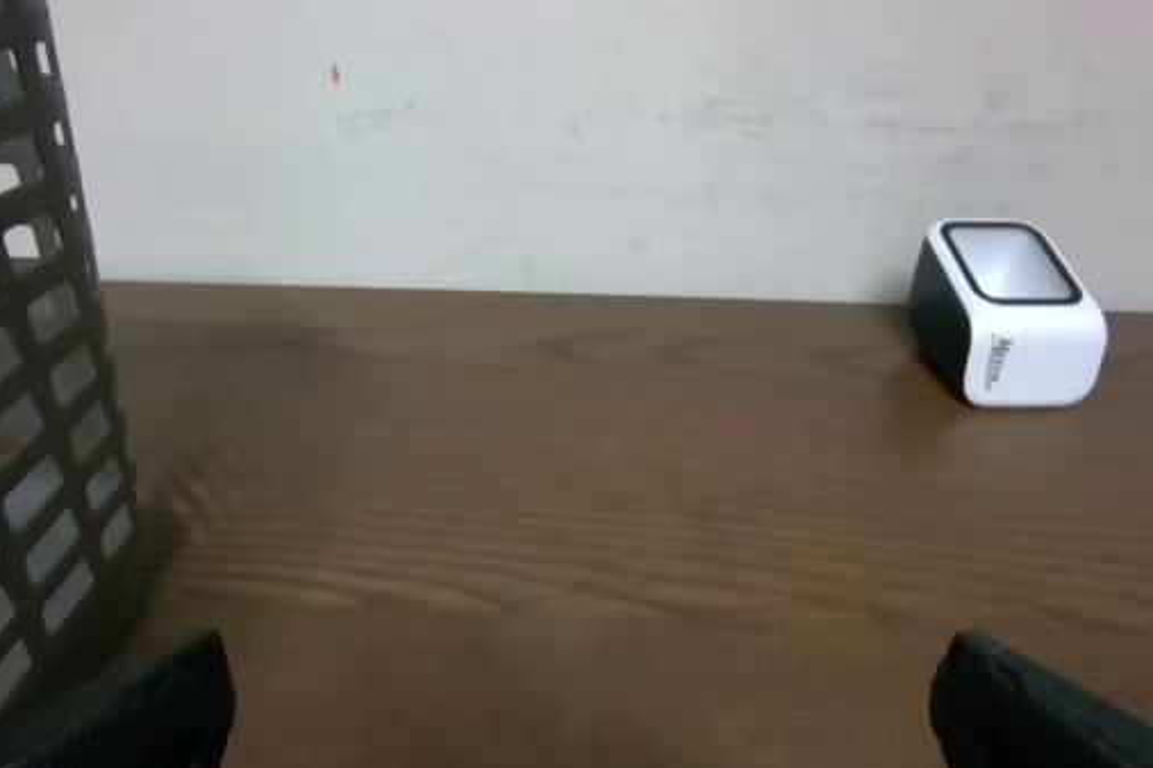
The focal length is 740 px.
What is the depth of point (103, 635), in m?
0.301
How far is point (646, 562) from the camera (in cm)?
34.8
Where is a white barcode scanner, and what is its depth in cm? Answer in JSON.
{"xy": [1010, 328], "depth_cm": 44.7}
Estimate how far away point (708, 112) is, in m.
0.536
